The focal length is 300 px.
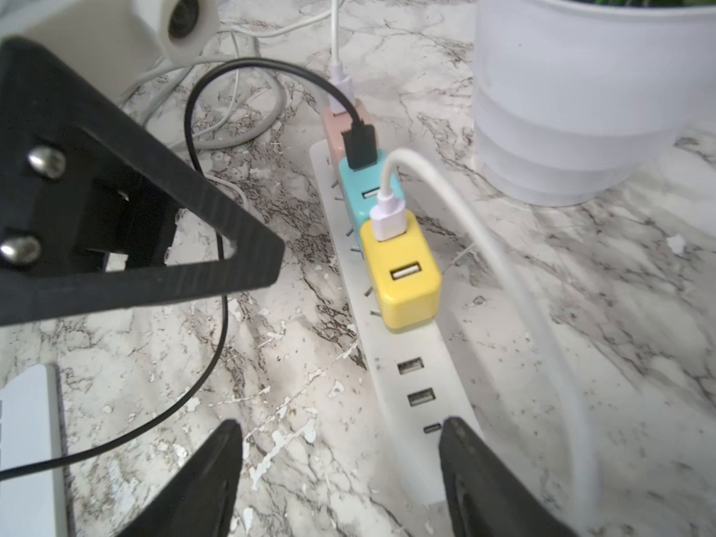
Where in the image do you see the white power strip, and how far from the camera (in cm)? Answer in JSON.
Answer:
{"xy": [436, 367], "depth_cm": 15.1}

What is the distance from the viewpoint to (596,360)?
0.552ft

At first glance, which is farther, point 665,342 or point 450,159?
point 450,159

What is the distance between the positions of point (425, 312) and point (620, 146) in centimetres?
11.9

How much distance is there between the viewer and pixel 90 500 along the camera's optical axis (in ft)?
0.532

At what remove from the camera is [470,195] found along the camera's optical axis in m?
0.226

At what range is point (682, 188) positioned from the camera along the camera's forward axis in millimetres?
208

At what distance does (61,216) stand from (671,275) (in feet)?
0.893

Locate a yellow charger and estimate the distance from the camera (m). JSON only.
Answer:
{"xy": [406, 274], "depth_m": 0.127}

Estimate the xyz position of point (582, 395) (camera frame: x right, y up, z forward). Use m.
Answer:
(0.111, -0.059, 0.160)

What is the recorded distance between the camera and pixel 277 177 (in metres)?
0.259

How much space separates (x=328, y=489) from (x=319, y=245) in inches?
5.50

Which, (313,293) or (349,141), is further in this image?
(313,293)

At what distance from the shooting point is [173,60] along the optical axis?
0.339 feet

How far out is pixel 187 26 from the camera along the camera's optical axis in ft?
0.337

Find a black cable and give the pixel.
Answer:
[225,326]

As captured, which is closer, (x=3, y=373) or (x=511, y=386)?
(x=511, y=386)

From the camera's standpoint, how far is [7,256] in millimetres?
55

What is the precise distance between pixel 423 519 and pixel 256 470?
0.087 m

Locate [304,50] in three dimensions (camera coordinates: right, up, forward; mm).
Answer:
(-63, 239, 348)
